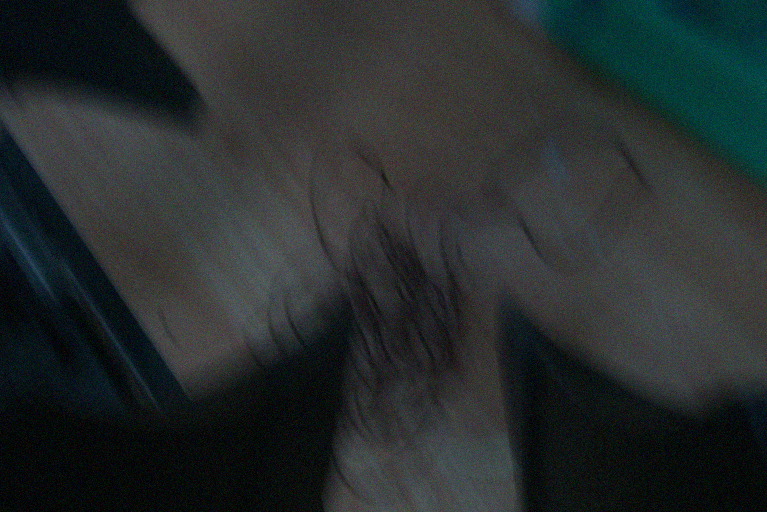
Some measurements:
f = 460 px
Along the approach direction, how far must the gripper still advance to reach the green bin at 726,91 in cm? 5.9
